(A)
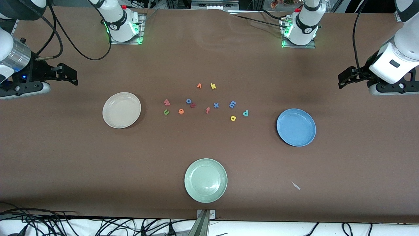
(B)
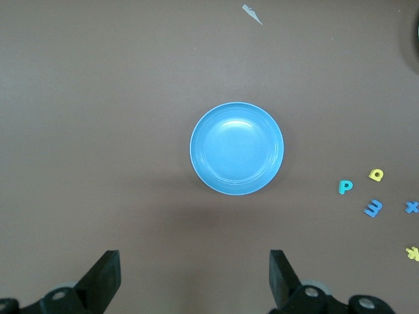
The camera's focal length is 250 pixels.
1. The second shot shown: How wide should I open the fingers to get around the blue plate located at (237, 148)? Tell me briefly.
About 19.8 centimetres, judging by the image.
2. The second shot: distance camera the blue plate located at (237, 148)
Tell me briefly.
Somewhere near 55.4 centimetres.
